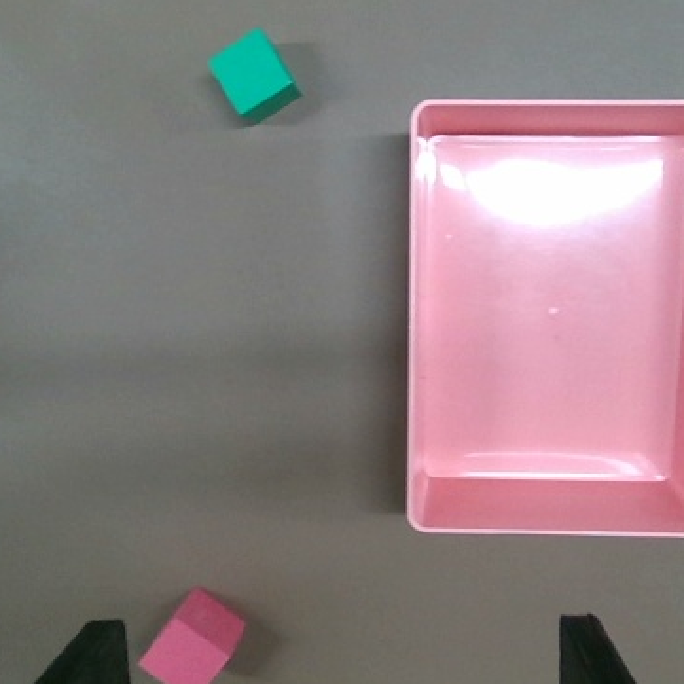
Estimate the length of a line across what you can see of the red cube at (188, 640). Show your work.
Actual size ≈ 6.3 cm
Edges: (167, 624), (224, 667)
Apparent size = √((224 − 167)² + (667 − 624)²) = 71 px
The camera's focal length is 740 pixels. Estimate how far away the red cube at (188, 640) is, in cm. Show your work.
Distance = focal length × actual size / apparent size = 740 × 6.3 / 71 = 65.7 cm
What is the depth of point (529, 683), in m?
0.69
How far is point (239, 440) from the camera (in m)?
0.67
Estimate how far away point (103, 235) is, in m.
0.64
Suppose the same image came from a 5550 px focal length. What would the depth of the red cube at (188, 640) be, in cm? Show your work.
Distance = focal length × actual size / apparent size = 5550 × 6.3 / 71 = 492.5 cm
